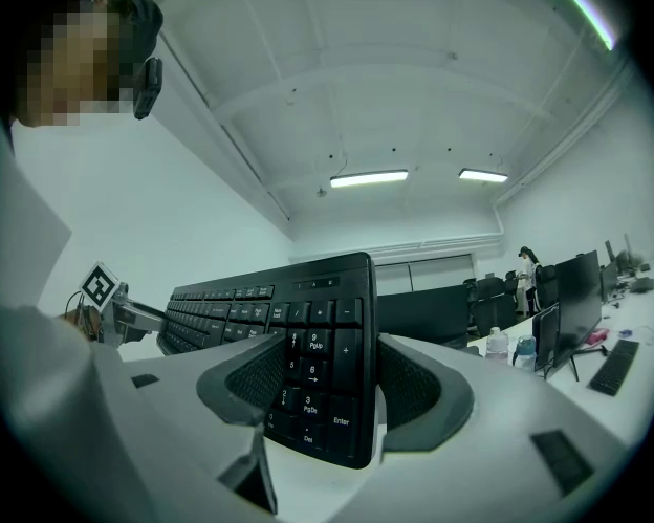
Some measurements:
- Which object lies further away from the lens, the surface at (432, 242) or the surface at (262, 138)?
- the surface at (432, 242)
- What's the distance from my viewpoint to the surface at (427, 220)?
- about 313 centimetres
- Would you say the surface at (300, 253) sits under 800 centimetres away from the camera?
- yes
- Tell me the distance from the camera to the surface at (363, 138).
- about 204 centimetres
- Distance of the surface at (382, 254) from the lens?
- about 328 centimetres
